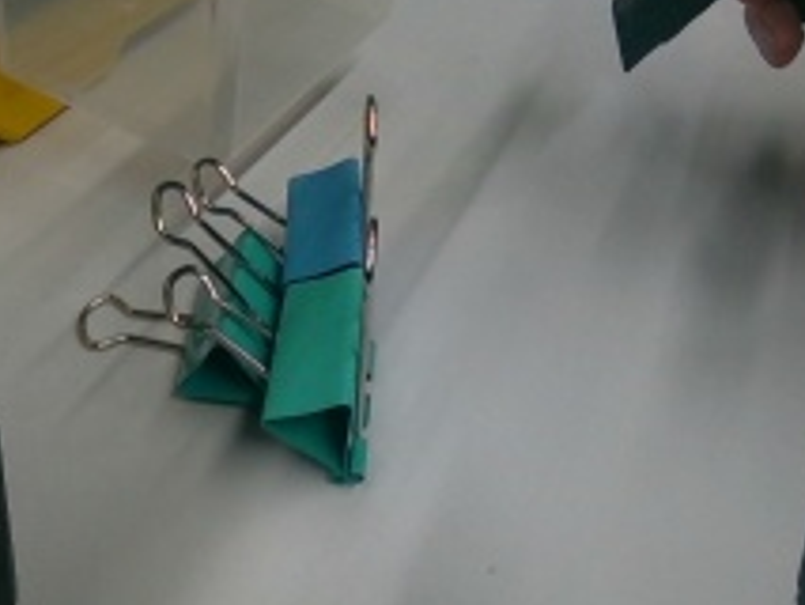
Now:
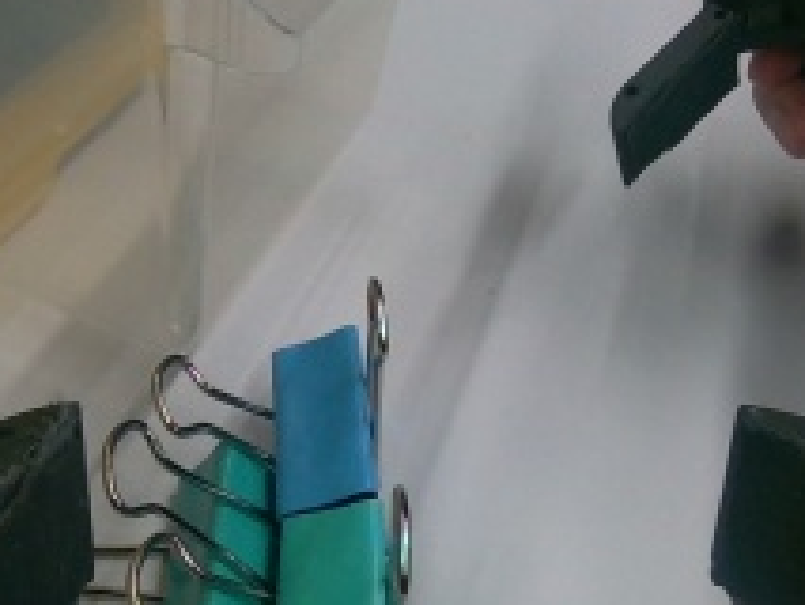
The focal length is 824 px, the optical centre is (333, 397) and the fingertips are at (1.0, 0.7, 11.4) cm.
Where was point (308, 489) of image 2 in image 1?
[308, 265]
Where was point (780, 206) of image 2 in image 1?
[768, 144]
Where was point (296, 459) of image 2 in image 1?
[301, 246]
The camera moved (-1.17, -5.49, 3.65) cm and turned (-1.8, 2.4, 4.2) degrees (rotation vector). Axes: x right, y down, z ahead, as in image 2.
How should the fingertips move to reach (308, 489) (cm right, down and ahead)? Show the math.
Match in image 1: (308, 265)
Lens distortion: small
Corrected for the turn = (308, 265) rotated by (1.8, -2.4, -4.2) degrees = (263, 241)
Disparity in y = 241 - 489 = -248 px
Pixels from centre = 241 - 397 = -156 px
Depth = (focal length * move down - pixels from centre * move ahead) / disparity = (824 * (-5.49) - (-156) * 3.65) / (-248) = (-4523.76 - (-569.4)) / (-248) = -3954.36 / (-248) = 15.9 cm
Right of the camera = (x - centre x) * depth / focal length = (308 - 333) * 15.9 / 824 = -0.5 cm
Down from the camera = (y - centre y) * depth / focal length = (489 - 397) * 15.9 / 824 = 1.8 cm
Offset = (right, down, depth) - fingertips = (-0.5, 1.8, 15.9) - (1.0, 0.7, 11.4) = (-1.5, 1.1, 4.5) cm
Between the fingers? no
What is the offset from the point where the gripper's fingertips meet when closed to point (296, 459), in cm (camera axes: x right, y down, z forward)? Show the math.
Match in image 1: (301, 246)
Lens distortion: small
Corrected for the turn = (301, 246) rotated by (1.8, -2.4, -4.2) degrees = (254, 223)
Disparity in y = 223 - 459 = -236 px
Pixels from centre = 223 - 397 = -174 px
Depth = (focal length * move down - pixels from centre * move ahead) / disparity = (824 * (-5.49) - (-174) * 3.65) / (-236) = (-4523.76 - (-635.1)) / (-236) = -3888.66 / (-236) = 16.5 cm
Right of the camera = (x - centre x) * depth / focal length = (296 - 333) * 16.5 / 824 = -0.7 cm
Down from the camera = (y - centre y) * depth / focal length = (459 - 397) * 16.5 / 824 = 1.2 cm
Offset = (right, down, depth) - fingertips = (-0.7, 1.2, 16.5) - (1.0, 0.7, 11.4) = (-1.7, 0.5, 5.1) cm
Between the fingers? no
